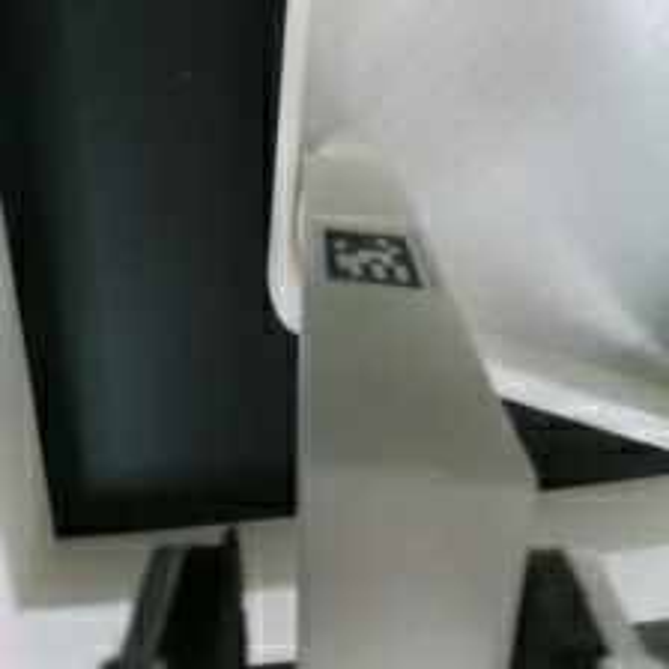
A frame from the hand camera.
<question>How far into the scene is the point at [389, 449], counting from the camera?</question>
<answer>63 millimetres.</answer>
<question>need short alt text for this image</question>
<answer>Tagged pale part beside a white rimmed panel</answer>
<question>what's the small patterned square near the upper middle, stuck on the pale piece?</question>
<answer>It's a black-and-white fiducial-style marker tag.</answer>
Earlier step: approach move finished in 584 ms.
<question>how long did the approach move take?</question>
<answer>The approach move took 584 ms.</answer>
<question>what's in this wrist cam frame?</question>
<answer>A pale tapered piece with a black-and-white square marker runs up the middle, over a black surface and a white, textured panel with a raised rim.</answer>
